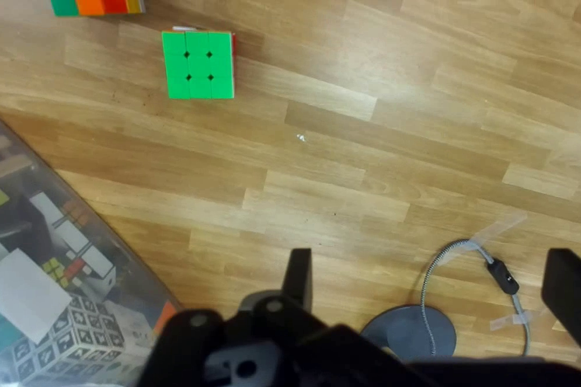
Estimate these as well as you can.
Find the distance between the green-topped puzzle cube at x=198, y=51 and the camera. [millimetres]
367 millimetres.
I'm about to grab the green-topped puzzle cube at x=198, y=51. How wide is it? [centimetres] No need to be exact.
6 centimetres.
